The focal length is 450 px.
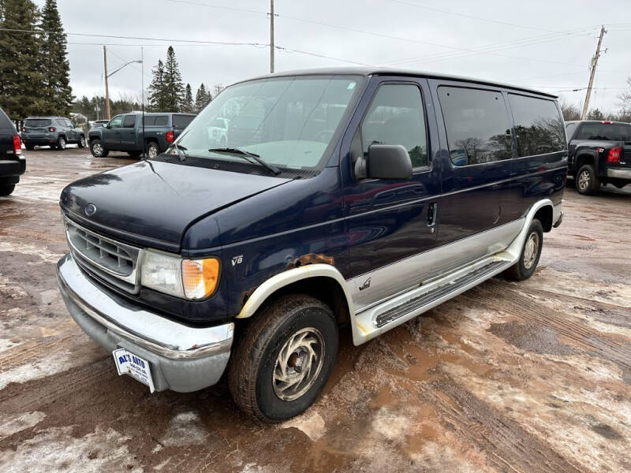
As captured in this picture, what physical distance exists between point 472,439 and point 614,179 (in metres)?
12.7

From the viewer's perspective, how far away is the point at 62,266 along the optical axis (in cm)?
318

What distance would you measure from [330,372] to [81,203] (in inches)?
74.9

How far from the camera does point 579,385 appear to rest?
327 cm

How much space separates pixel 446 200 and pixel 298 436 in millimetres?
2104

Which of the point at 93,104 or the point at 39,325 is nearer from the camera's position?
the point at 39,325

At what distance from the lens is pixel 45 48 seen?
4147 cm

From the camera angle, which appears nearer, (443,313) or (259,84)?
(259,84)

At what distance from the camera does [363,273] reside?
9.84 ft

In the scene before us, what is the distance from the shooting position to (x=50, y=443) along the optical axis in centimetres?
249

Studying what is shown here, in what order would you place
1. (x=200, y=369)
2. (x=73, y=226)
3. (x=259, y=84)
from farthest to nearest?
(x=259, y=84)
(x=73, y=226)
(x=200, y=369)

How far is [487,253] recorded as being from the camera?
462cm

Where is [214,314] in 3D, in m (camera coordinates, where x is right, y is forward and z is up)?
(-0.51, 2.25, -0.39)

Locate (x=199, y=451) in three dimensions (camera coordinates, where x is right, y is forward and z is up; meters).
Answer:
(-0.64, 2.48, -1.18)

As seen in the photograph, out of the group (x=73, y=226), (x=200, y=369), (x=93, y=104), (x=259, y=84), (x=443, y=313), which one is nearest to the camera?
(x=200, y=369)

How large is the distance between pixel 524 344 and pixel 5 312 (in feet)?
15.0

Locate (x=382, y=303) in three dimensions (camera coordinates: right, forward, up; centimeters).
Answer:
(49, 329, -49)

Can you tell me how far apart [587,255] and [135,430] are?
6.73 m

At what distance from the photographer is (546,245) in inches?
290

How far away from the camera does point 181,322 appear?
230cm

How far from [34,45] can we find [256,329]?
4817 cm

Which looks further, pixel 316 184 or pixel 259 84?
pixel 259 84

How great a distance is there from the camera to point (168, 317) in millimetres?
2342
